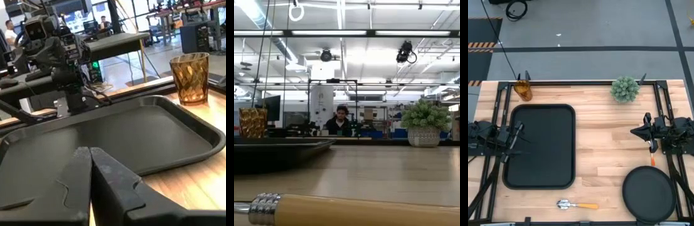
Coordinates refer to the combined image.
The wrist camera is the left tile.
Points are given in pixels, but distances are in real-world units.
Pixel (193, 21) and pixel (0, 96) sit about 424.8 centimeters from each other.
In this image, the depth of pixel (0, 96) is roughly 107.1 centimeters.
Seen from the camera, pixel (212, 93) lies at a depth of 71.9 centimeters.
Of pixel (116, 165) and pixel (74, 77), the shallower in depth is pixel (116, 165).
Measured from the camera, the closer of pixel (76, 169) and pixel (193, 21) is pixel (76, 169).
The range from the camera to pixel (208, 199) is 36.4 centimeters.
